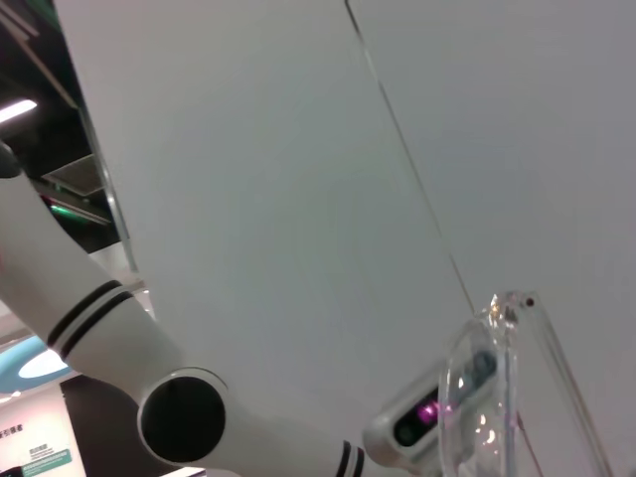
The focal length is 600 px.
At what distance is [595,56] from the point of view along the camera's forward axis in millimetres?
731

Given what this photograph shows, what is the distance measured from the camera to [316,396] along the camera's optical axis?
2.436 ft

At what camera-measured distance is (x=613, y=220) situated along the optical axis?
71.0cm

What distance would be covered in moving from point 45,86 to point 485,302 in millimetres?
3623

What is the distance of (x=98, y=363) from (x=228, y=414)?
0.10 m

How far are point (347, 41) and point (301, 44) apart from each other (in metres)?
0.06

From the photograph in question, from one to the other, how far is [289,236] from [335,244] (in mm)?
60

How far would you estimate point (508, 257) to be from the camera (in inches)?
28.41

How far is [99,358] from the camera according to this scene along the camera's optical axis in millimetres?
447

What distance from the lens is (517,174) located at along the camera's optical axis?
0.73 meters

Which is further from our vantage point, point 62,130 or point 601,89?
point 62,130

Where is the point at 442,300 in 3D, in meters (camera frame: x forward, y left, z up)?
(0.728, -0.143, -0.073)

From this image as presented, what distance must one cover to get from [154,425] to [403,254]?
15.57 inches

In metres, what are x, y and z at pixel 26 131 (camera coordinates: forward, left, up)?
(3.919, 1.922, 0.699)

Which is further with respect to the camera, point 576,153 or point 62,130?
point 62,130

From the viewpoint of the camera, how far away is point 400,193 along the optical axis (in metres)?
0.75

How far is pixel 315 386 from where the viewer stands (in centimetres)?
74.3

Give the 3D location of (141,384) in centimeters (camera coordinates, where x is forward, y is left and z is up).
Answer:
(45.7, 13.8, -10.9)

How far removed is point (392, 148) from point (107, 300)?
0.42 m

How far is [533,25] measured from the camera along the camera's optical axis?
74.3cm

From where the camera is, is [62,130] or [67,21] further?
[62,130]
